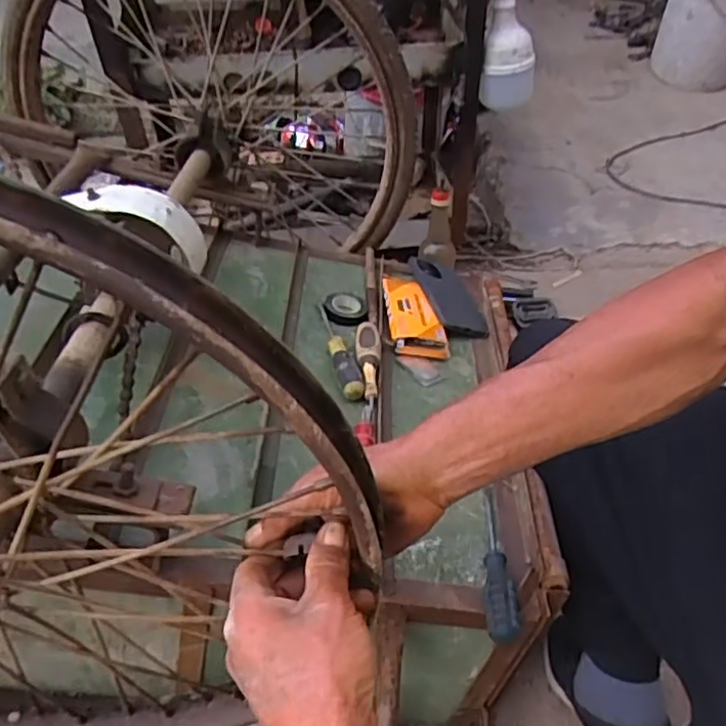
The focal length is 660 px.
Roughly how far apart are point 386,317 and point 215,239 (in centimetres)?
28.9

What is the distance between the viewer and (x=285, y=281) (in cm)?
97.4

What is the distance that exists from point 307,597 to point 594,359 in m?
0.232

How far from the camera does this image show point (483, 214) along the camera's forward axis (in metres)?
1.856

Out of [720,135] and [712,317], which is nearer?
[712,317]

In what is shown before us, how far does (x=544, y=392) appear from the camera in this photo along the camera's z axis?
16.90 inches

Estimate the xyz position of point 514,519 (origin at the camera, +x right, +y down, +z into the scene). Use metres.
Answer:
(0.163, 0.167, 0.687)

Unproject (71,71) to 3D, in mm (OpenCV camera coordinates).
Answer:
(-847, -854, 2055)

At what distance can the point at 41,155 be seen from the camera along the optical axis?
0.950 metres

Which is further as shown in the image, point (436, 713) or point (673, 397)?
point (436, 713)

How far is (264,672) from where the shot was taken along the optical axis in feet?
1.122

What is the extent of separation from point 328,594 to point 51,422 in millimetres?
259

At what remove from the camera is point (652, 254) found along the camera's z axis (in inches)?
67.27

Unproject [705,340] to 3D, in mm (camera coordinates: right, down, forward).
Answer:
(220, -14, 407)

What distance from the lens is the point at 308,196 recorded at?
64.28 inches

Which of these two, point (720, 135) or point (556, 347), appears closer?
point (556, 347)

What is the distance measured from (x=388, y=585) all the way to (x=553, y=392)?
0.889 ft

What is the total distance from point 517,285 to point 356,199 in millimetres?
457

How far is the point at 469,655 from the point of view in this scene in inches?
25.38

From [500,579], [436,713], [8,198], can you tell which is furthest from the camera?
[436,713]

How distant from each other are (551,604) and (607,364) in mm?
301

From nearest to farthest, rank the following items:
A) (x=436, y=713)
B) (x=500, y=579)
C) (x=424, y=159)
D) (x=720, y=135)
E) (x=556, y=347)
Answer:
(x=556, y=347) → (x=500, y=579) → (x=436, y=713) → (x=424, y=159) → (x=720, y=135)

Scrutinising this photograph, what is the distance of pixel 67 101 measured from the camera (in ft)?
7.095
